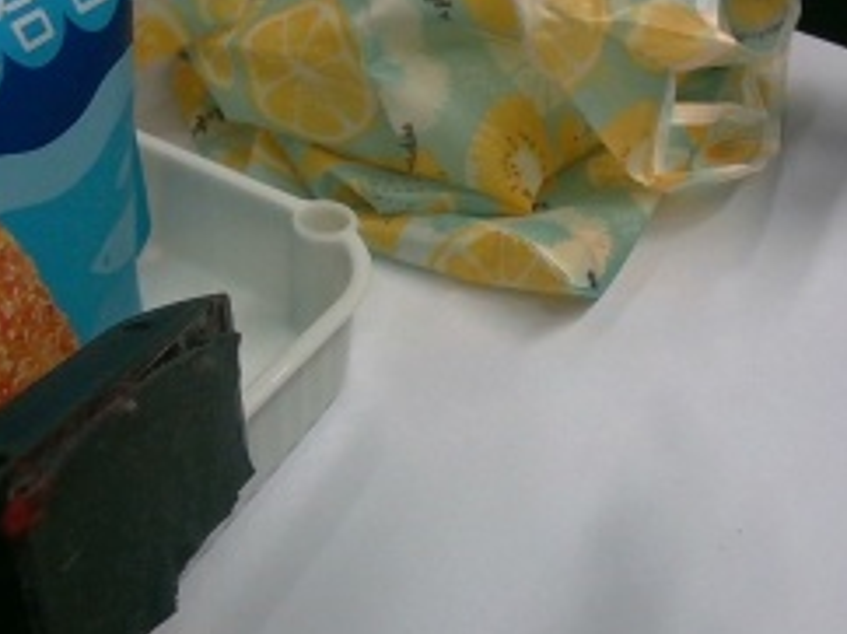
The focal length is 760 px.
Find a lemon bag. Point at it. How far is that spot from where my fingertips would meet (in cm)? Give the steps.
Where the fingertips would meet: at (597, 355), depth ≈ 11.4 cm
Lemon bag: at (477, 57), depth ≈ 23.1 cm
Ahead = object depth − fingertip depth = 23.1 − 11.4 = 11.7 cm
Right of the fingertips ≈ -2.6 cm
Down from the fingertips ≈ -8.3 cm
Total distance = √(ahead² + right² + down²) = √(11.7² + (-2.6)² + (-8.3)²) = 14.6 cm
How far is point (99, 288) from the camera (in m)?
0.15
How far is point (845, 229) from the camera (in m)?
0.31
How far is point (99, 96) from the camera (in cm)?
13.7
